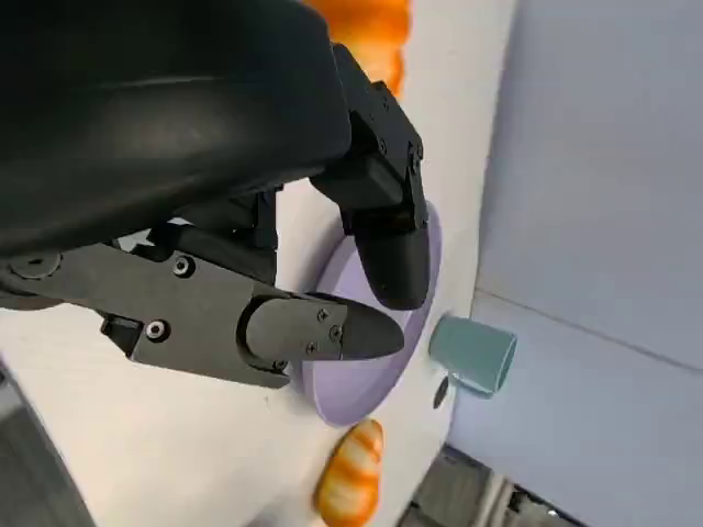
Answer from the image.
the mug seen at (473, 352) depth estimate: 525 mm
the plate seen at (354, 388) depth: 390 mm
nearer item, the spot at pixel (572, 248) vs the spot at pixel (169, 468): the spot at pixel (169, 468)
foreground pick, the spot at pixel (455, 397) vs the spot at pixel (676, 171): the spot at pixel (676, 171)
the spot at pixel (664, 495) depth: 608 mm
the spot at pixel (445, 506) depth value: 2867 mm
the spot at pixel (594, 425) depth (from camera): 632 mm
